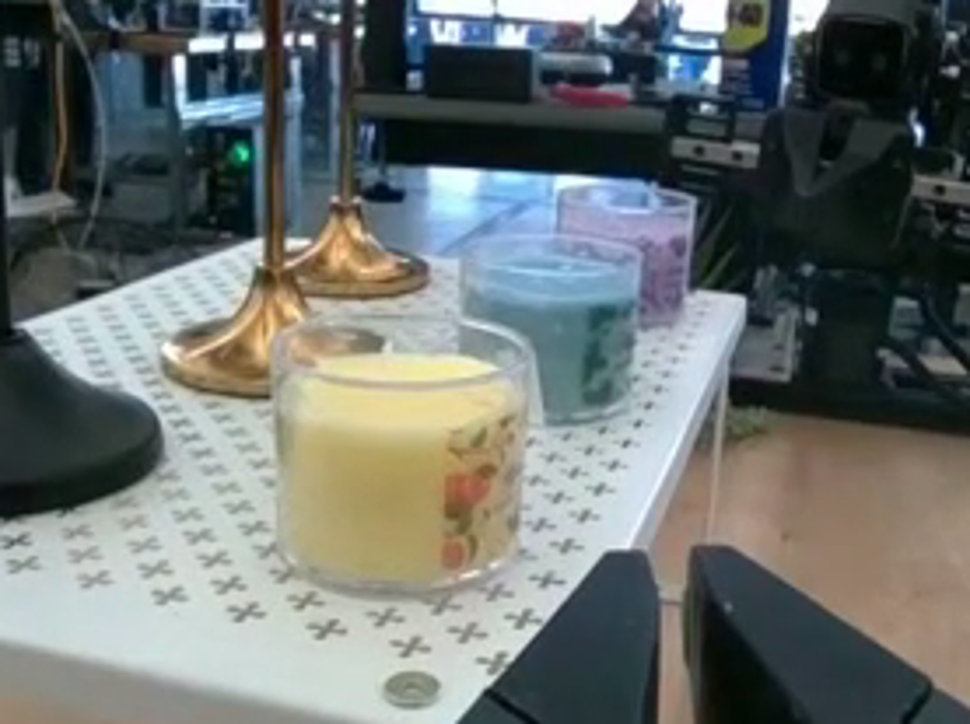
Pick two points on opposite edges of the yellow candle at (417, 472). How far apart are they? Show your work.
Real size ≈ 4.5 cm
Endpoints: (281, 472), (516, 472)
Apparent size = 516 − 281 = 235 px
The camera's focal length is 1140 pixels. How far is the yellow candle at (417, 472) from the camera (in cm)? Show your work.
Depth = focal length × real size ÷ apparent size = 1140 × 4.5 ÷ 235 = 21.8 cm
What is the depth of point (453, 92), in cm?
112.0
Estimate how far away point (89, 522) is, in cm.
23.6
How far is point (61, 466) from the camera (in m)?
0.240
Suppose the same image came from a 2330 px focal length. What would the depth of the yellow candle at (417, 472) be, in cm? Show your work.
Depth = focal length × real size ÷ apparent size = 2330 × 4.5 ÷ 235 = 44.6 cm
